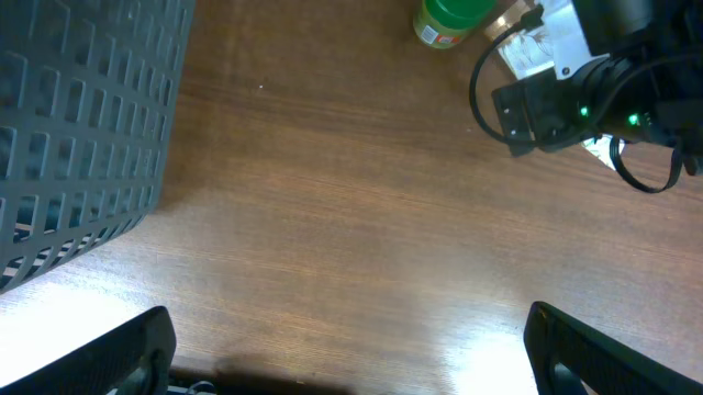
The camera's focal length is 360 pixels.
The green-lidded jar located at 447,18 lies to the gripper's right.
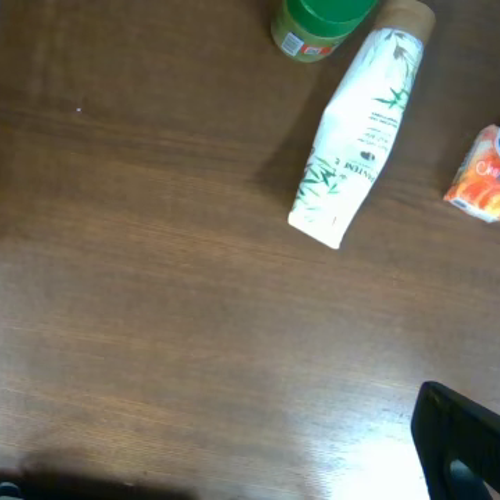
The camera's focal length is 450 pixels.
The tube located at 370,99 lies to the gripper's right.
